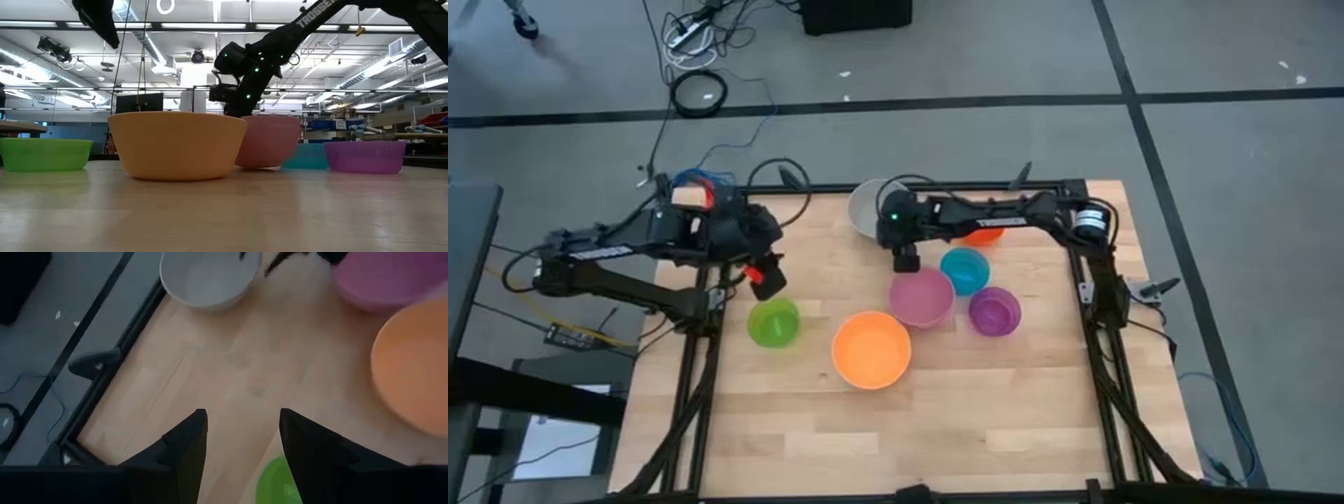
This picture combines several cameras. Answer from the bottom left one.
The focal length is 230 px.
Can you tell how far the green bowl at column 276, row 483 is from the camera (millimetres)? Roughly is fine.
Answer:
331 mm
I need to line up with the green bowl at column 276, row 483. How far sideways (millimetres)? Roughly is fine.
Answer:
right: 63 mm
According to the camera on the gripper, do we move up or down to point at the green bowl at column 276, row 483?
Answer:
down
